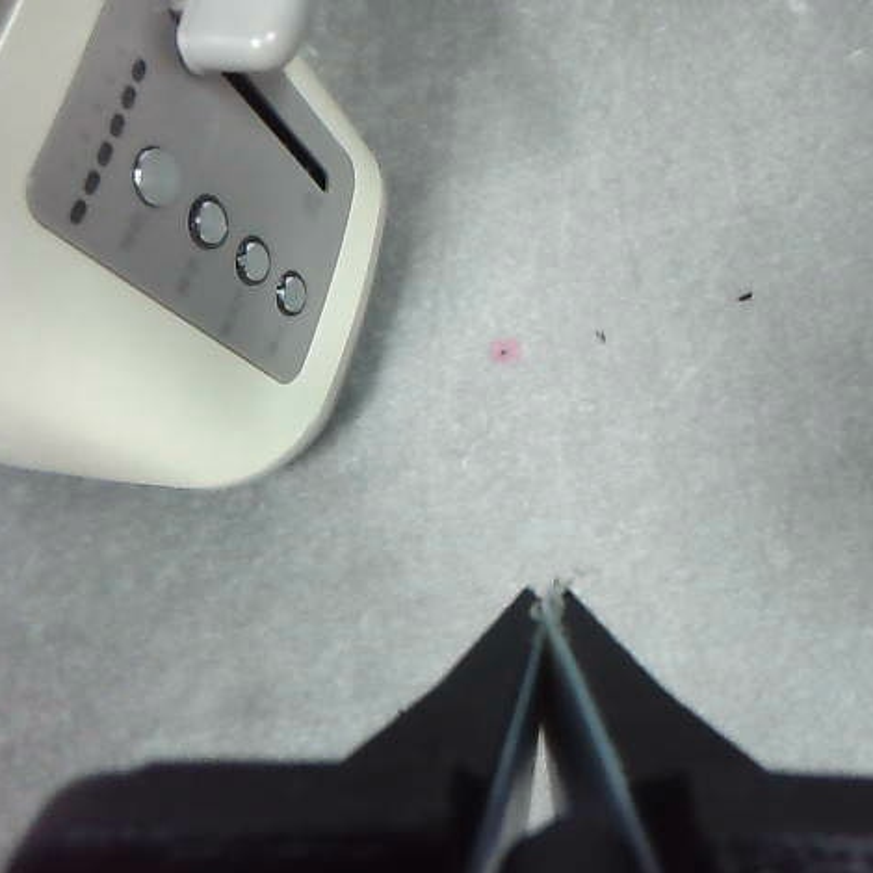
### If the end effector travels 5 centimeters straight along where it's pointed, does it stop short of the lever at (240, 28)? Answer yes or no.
Yes

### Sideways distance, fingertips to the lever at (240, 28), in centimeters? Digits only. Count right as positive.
-7.6

